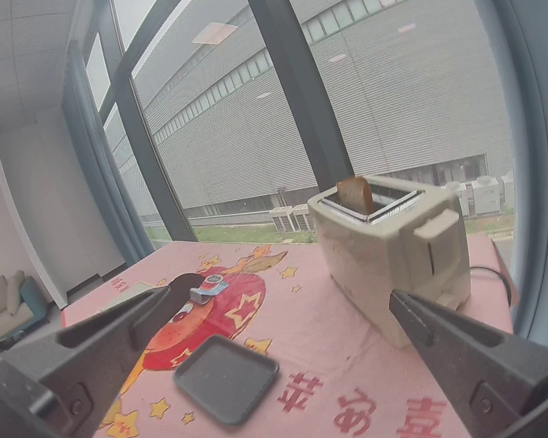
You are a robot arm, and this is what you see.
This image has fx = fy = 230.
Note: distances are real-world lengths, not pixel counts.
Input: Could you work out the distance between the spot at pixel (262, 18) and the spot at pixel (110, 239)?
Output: The distance is about 365.2 cm.
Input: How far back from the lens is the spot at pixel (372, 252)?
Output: It's about 23.3 cm away.
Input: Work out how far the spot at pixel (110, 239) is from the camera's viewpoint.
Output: I'd estimate 313.4 cm.
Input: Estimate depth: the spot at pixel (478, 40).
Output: It's 31.9 cm away.
